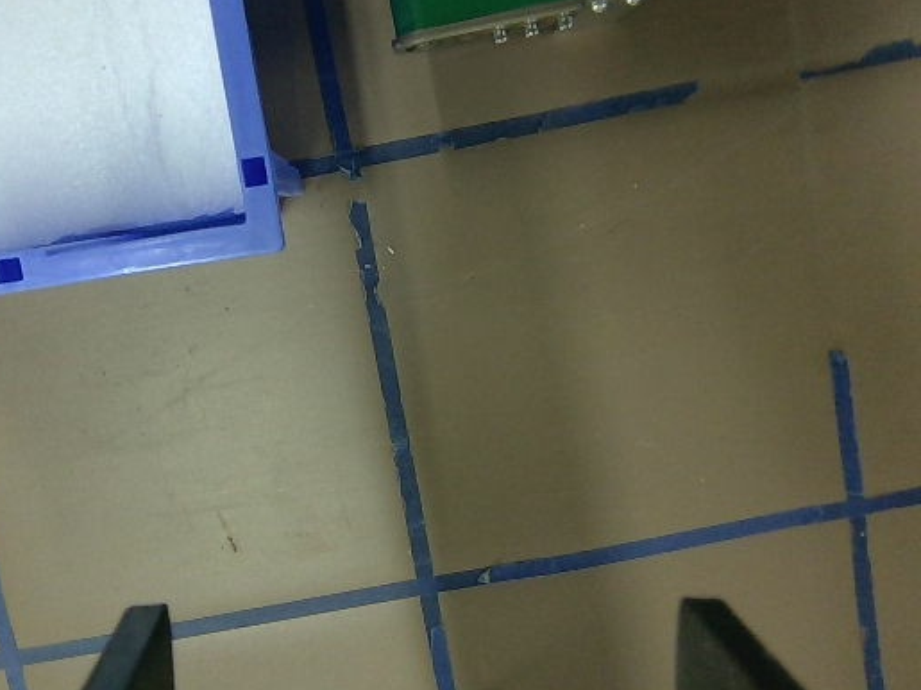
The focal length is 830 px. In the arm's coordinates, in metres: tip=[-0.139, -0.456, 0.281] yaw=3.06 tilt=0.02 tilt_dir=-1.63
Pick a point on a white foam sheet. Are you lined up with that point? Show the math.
White foam sheet: pixel (49, 22)
Going straight down, the gripper lands at: (381, 382)
Offset right in the image ≈ -0.154 m
Offset up in the image ≈ 0.183 m
Image right, in the arm's axes = (cos(yaw), sin(yaw)) = (cos(3.06), sin(3.06)) = (-0.997, 0.082)
Image up, in the arm's axes = (-sin(yaw), cos(yaw)) = (-0.082, -0.997)
Move = offset right × image right + offset up × image up = -0.154 × (-0.997, 0.082) + 0.183 × (-0.082, -0.997) = (0.139, -0.195) m
New position = tip + move = (-0.139, -0.456) + (0.139, -0.195) = (0.000, -0.651) m
Length of the move = √(0.139² + (-0.195)²) = 0.239 m
Lined up (within 0.02 m)? 0.239 ≥ 0.02, so no
